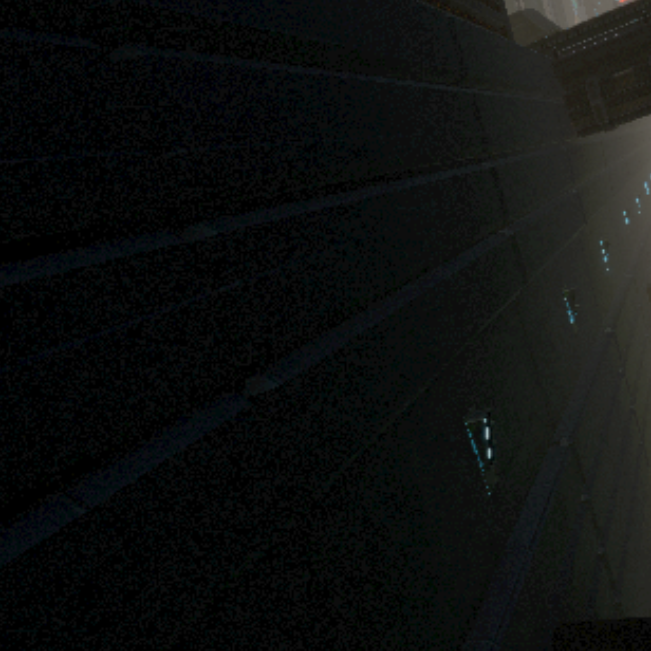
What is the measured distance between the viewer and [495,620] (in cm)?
600

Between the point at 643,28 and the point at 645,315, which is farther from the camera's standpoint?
the point at 645,315

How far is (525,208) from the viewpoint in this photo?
9927 mm

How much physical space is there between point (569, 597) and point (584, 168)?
10.9 meters

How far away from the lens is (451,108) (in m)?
7.96

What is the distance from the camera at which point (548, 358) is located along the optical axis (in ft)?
32.8

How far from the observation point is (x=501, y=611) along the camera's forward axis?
611 centimetres

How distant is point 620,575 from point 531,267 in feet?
17.7

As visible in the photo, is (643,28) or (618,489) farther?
(643,28)

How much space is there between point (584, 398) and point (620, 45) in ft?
25.2

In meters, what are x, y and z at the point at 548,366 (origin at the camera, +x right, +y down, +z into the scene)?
(3.45, 0.62, 9.91)

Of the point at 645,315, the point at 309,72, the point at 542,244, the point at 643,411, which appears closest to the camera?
the point at 309,72

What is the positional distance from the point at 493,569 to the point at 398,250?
132 inches

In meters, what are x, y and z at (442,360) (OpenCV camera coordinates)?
(1.11, 0.32, 6.13)

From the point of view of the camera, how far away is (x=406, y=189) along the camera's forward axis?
6.34 m

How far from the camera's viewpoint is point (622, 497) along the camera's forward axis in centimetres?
1150

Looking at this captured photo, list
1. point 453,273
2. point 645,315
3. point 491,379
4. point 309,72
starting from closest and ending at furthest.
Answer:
point 309,72, point 453,273, point 491,379, point 645,315

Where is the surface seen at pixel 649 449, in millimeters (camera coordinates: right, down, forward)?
(8048, 3025, 15386)

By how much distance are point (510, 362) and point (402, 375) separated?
3491 millimetres

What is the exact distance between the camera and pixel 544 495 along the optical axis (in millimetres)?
8015

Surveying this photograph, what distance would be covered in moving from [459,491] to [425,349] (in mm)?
1494

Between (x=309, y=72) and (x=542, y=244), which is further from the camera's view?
(x=542, y=244)

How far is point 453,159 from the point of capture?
7.89 metres
